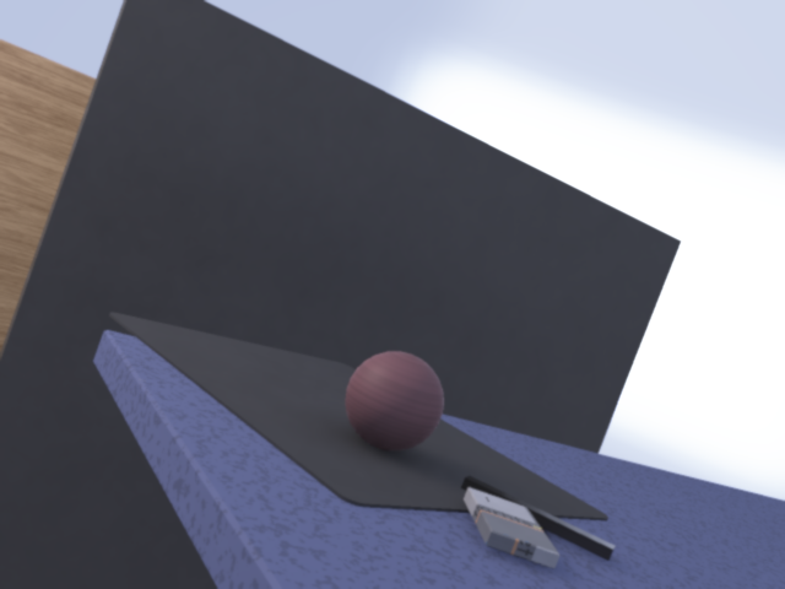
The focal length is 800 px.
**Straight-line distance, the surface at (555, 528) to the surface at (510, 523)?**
about 5.9 centimetres

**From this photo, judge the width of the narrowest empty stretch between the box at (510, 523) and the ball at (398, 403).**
about 4.9 centimetres

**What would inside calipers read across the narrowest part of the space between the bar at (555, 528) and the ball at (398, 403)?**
about 3.6 centimetres

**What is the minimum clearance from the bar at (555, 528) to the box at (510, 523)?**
about 0.5 centimetres

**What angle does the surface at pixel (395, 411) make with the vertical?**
about 1 degree

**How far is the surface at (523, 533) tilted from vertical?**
about 90 degrees

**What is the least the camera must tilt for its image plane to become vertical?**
about 3 degrees

